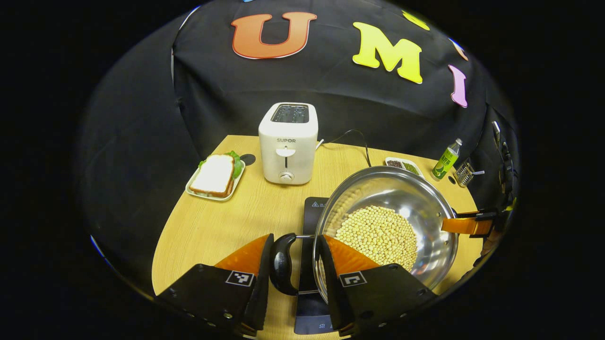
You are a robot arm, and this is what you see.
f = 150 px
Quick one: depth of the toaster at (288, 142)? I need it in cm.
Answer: Somewhere near 26.0 centimeters.
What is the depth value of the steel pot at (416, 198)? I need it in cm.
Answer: It's roughly 21.6 centimeters from the lens.
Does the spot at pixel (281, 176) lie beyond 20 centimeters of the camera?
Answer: Yes.
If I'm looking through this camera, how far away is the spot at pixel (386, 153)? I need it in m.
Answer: It's roughly 0.501 meters from the lens.
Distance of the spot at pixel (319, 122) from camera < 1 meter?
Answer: Yes.
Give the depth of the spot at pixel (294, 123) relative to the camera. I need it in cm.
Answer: It's roughly 26.5 centimeters from the lens.
